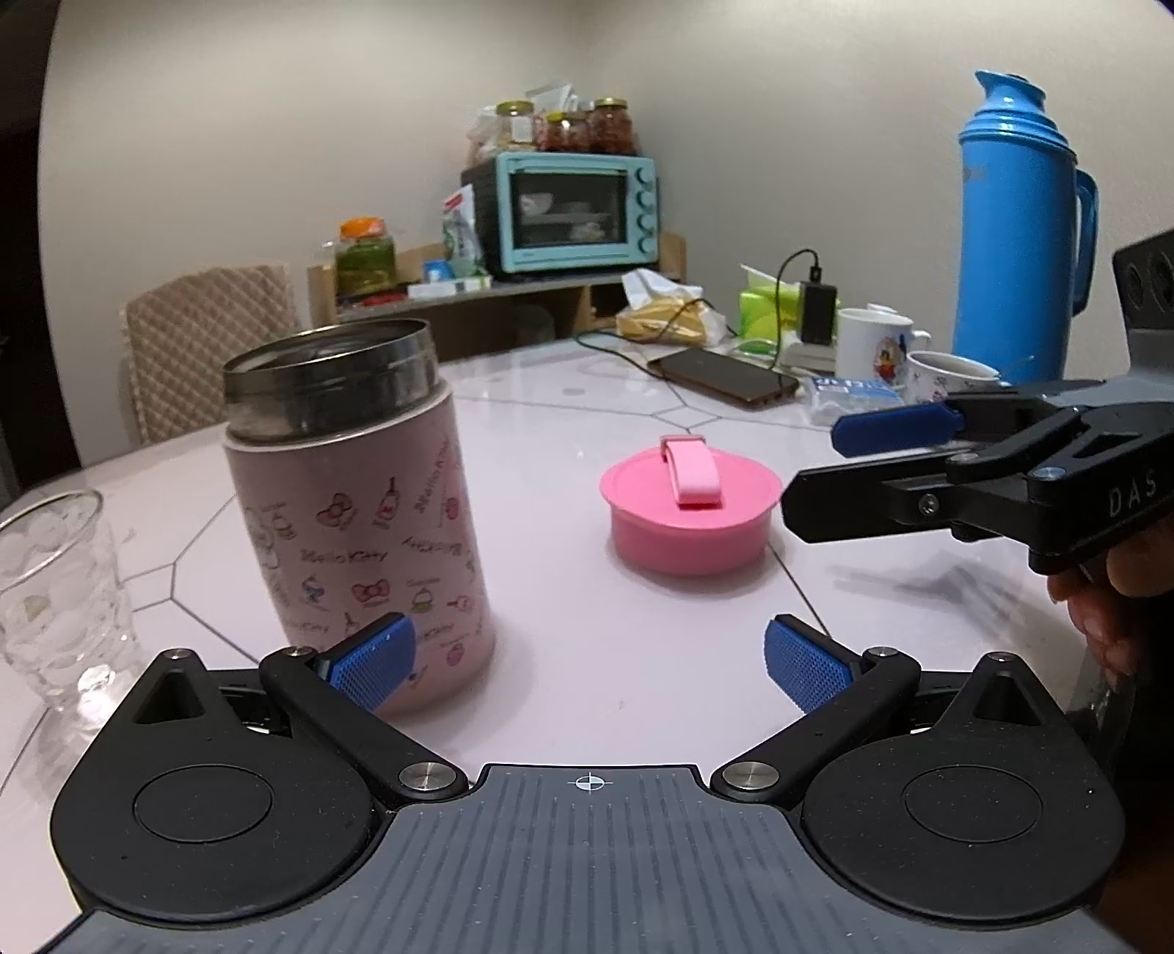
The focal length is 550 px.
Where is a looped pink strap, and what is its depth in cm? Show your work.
Location: (695, 478)
Opposite edges: (670, 477), (715, 463)
Size in pixels = sqrt((715 - 670)^2 + (477 - 463)^2) = 47 px
Real size: about 2.2 cm
Distance from the camera = focal length * real size / size in pixels = 550 * 2.2 / 47 = 25.7 cm
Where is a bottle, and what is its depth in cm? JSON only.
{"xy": [1025, 276], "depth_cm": 31.8}
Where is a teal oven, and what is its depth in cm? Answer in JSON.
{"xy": [548, 210], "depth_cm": 114.6}
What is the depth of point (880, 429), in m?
0.204
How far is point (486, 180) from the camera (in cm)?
107.5
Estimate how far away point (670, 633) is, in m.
0.217
